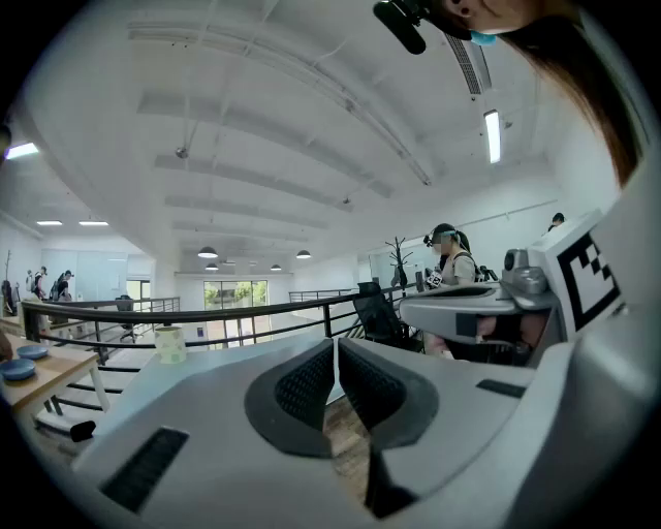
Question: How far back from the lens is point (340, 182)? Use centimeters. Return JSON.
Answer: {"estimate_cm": 368.9}

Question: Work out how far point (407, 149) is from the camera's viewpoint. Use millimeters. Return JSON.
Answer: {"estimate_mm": 2349}

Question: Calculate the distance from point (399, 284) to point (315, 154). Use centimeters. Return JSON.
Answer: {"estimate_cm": 269.6}

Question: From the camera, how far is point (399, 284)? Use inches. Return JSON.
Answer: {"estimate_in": 85.1}

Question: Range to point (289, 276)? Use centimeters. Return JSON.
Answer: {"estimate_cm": 678.6}

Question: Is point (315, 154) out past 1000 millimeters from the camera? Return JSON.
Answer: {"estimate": true}

